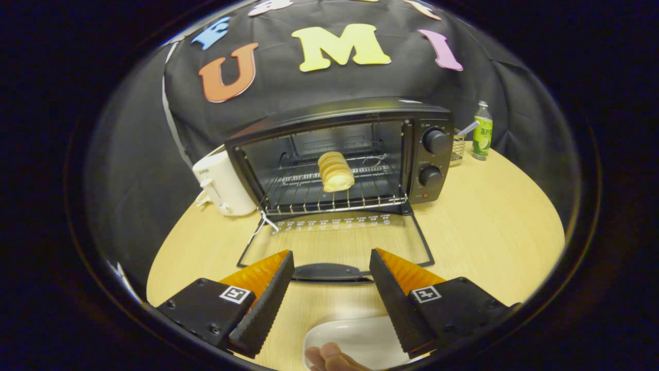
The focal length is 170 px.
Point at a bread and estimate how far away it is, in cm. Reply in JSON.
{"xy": [335, 171], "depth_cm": 23.9}
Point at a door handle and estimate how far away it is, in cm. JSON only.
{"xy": [329, 271], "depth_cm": 16.1}
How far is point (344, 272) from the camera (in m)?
0.157
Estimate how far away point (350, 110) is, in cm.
18.8
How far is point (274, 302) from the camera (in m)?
0.082
